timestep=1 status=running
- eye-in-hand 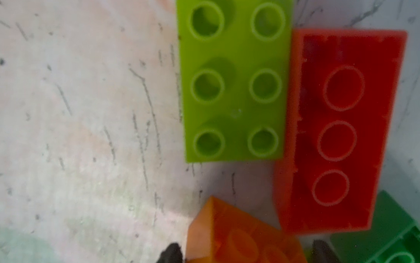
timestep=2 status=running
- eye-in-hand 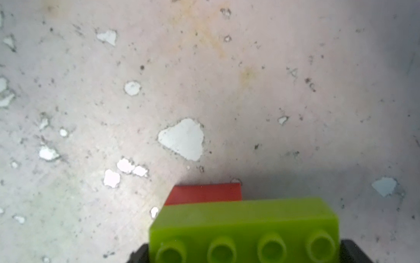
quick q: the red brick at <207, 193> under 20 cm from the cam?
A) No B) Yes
B
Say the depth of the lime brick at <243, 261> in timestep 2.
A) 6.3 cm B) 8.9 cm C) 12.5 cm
B
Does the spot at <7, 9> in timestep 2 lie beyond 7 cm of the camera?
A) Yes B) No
A
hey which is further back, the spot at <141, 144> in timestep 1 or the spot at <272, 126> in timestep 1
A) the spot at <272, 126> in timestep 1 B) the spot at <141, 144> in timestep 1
B
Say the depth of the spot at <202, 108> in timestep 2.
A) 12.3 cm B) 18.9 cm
A
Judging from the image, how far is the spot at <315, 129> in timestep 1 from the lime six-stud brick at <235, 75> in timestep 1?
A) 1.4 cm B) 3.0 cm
B
